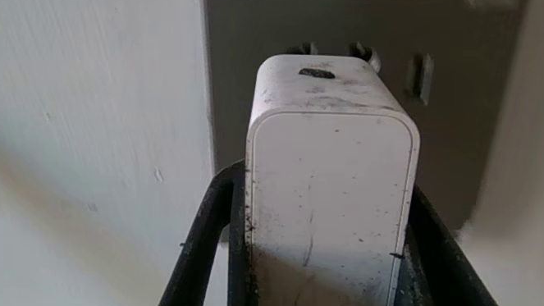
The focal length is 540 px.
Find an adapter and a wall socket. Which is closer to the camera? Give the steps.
Adapter: at (332, 222), depth ~ 9.6 cm
Wall socket: at (472, 100), depth ~ 15.7 cm
Depths: 9.6 < 15.7
Closer: adapter
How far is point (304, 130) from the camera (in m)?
0.09
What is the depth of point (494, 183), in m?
0.18
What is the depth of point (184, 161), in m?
0.18
